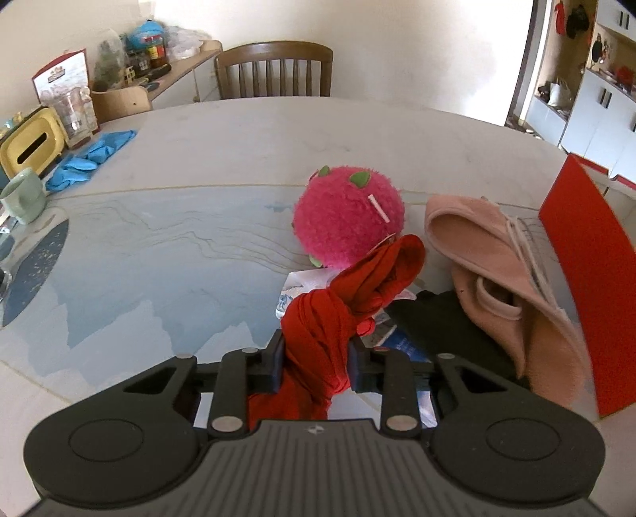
the pale marble-patterned table located at (167,247)–the brown wooden slat-back chair located at (275,50) distance	960 mm
spatial distance point (349,103) to point (431,138)	178 mm
point (349,103) depth from viewpoint	509 mm
estimated depth of the brown wooden slat-back chair located at (275,50)	872 mm
spatial distance point (228,463) to point (146,354)	218 mm
the pale marble-patterned table located at (167,247) depth from viewpoint	292 mm
greater camera distance (point (146,354), point (128,80))	Point (128,80)
camera range to point (371,97)	1082 mm
